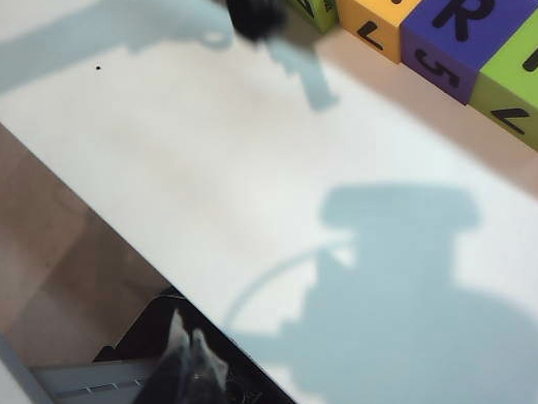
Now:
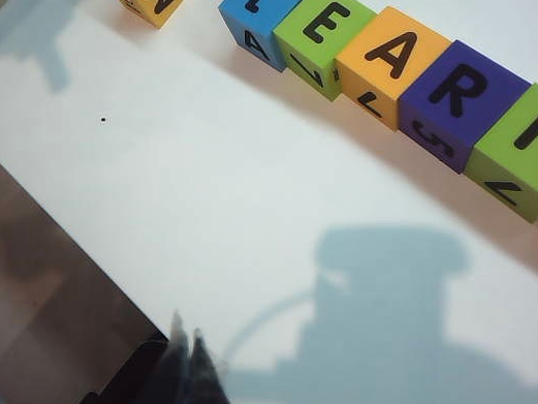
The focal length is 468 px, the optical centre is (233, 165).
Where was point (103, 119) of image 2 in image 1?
[98, 67]
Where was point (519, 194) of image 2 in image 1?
[528, 121]
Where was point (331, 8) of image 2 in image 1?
out of view
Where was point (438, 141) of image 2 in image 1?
[442, 69]
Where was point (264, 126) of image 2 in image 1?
[262, 65]
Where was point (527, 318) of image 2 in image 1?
[533, 249]
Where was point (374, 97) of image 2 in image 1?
[374, 27]
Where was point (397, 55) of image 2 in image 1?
out of view
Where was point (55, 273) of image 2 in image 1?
[65, 234]
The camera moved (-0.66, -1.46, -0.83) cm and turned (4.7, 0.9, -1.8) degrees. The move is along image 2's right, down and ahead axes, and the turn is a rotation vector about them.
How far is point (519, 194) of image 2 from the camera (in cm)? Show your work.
In image 1: (528, 121)
Lens distortion: small
Corrected for the turn = (528, 121) rotated by (-4.7, -0.9, 1.8) degrees = (517, 169)
Shift in y = 169 - 194 = -25 px
Pixels from centre = 169 - 165 = 4 px
Depth = (focal length * move down - pixels from centre * move ahead) / shift = (468 * (-1.46) - 4 * (-0.83)) / (-25) = (-683.28 - (-3.32)) / (-25) = -679.96 / (-25) = 27.2 cm
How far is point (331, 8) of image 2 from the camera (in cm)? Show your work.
In image 1: out of view, so can't triangulate
Depth: about 31.7 cm
